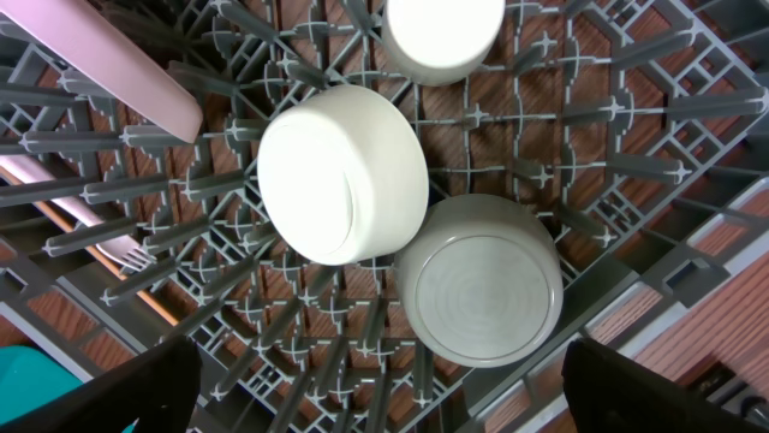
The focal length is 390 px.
Say how far the tool tip is from the cup located at (443,29).
A. 16.4 centimetres B. 27.0 centimetres C. 10.0 centimetres D. 44.4 centimetres
A.
